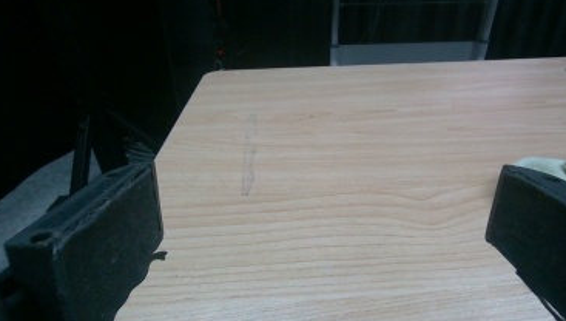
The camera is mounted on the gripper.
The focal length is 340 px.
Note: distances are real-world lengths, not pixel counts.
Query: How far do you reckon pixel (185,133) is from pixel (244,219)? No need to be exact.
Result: 0.16 m
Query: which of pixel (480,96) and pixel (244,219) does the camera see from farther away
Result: pixel (480,96)
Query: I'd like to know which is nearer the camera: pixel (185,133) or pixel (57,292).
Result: pixel (57,292)
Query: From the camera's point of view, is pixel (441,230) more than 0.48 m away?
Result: no
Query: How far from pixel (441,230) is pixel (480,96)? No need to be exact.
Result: 0.28 m
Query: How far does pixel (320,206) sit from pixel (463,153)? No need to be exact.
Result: 0.14 m
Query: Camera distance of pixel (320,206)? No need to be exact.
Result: 0.22 m
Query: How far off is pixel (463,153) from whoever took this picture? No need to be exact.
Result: 0.28 m
